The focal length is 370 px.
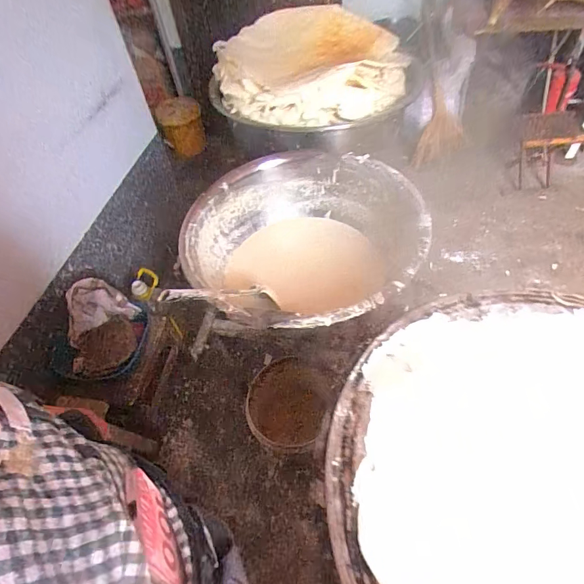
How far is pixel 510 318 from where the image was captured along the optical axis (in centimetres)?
61.3

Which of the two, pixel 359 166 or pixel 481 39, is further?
pixel 481 39

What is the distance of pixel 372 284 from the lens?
1043mm

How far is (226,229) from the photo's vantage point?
103.9cm

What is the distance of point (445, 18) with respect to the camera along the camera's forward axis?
1.798m

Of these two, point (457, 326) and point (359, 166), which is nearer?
point (457, 326)

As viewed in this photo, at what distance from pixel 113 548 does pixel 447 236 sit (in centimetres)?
177.1

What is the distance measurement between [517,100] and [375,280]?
5.201 feet

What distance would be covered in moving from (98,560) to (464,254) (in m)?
1.719

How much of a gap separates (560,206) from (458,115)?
66.7 centimetres

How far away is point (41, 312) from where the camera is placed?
1077 mm

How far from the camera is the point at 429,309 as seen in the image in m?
0.635

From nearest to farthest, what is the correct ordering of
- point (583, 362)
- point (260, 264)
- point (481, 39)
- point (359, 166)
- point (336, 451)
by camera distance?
1. point (336, 451)
2. point (583, 362)
3. point (359, 166)
4. point (260, 264)
5. point (481, 39)

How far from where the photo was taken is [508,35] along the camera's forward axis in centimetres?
150.1

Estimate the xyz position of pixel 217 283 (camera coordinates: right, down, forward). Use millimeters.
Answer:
(-195, -23, 981)

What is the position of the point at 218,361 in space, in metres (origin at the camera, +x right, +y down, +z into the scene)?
(-0.201, 0.190, 1.020)

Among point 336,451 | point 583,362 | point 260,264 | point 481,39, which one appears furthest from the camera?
point 481,39

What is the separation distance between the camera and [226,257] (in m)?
1.019

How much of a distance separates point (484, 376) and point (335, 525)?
12.50 inches

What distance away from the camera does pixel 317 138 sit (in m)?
1.042

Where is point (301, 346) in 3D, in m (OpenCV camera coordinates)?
(0.023, 0.137, 0.938)

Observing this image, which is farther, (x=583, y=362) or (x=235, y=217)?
(x=235, y=217)

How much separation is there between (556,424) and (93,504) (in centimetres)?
60.0
